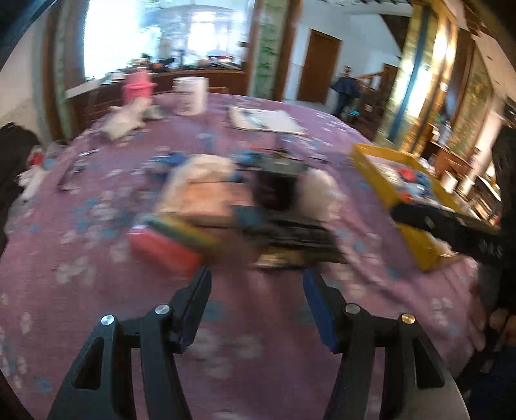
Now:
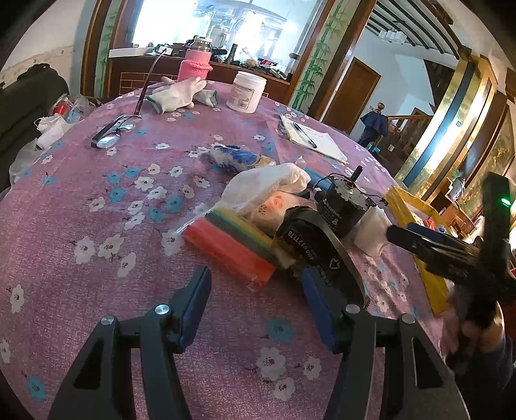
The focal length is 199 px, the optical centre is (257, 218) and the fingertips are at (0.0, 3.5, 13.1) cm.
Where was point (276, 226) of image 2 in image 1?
[199, 216]
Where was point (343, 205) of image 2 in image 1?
[273, 177]
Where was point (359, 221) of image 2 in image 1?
[296, 189]
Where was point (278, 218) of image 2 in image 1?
[200, 208]
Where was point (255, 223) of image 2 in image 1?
[182, 218]
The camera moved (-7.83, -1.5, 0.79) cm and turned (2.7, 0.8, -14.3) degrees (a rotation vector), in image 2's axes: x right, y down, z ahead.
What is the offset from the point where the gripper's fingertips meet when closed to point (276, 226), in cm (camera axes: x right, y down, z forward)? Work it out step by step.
Same point in image 1: (199, 216)
Lens distortion: small
Corrected for the turn = (199, 216) rotated by (-2.7, -0.8, 14.3) degrees = (197, 211)
Shift in x = 197 - 276 = -79 px
Pixels from centre = 197 - 257 = -60 px
Depth = (focal length · move right - pixels from centre · move ahead) / shift = (199 · (-7.83) - (-60) · 0.79) / (-79) = (-1558.17 - (-47.4)) / (-79) = -1510.77 / (-79) = 19.1 cm
Right of the camera = (x - centre x) · depth / focal length = (276 - 257) · 19.1 / 199 = 1.8 cm
Down from the camera = (y - centre y) · depth / focal length = (226 - 218) · 19.1 / 199 = 0.8 cm
From the fingertips = (right, down, depth) - fingertips = (1.8, 0.8, 19.1) - (0.0, 3.5, 13.1) = (1.8, -2.7, 6.0) cm
Would closing now pinch that exact spot? no
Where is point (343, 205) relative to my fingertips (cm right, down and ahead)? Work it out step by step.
Same point in image 1: (273, 177)
Lens distortion: too large to triangulate
Depth by eye ≈ 21.4 cm
Right of the camera ≈ 10.0 cm
Down from the camera ≈ -1.4 cm
From the fingertips = (right, down, depth) - fingertips = (10.0, -1.4, 21.4) - (0.0, 3.5, 13.1) = (10.0, -4.9, 8.3) cm
Would closing now pinch that exact spot? no
